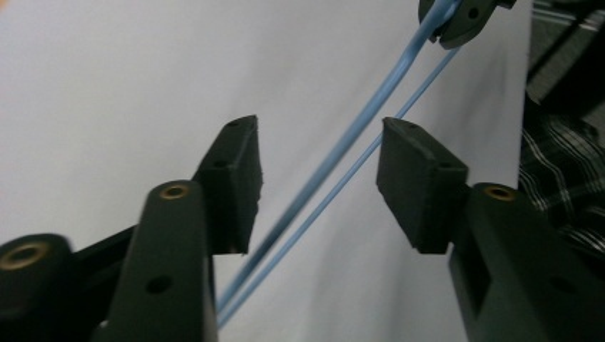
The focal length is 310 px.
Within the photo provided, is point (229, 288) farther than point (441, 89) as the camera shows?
No

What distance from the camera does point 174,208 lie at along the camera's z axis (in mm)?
72

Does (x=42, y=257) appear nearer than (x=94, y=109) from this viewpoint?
Yes

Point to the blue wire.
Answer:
(370,107)

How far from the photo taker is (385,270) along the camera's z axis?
22.7 cm

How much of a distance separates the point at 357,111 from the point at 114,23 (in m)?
0.250

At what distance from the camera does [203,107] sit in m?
0.270

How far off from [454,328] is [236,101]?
244 millimetres

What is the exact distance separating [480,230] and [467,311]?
0.019 meters

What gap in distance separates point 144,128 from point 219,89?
7.2 centimetres

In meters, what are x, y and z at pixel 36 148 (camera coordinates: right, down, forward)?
(-0.223, -0.019, 0.257)

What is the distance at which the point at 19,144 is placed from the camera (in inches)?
10.19

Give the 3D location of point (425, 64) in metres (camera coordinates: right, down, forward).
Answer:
(0.114, -0.099, 0.286)

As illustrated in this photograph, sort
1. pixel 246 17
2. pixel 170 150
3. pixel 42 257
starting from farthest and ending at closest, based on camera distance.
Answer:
pixel 246 17 > pixel 170 150 > pixel 42 257

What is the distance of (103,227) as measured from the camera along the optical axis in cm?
23.6

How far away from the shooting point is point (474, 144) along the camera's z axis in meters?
0.259

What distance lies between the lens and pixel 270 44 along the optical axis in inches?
11.49

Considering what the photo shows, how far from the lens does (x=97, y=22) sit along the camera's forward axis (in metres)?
0.300
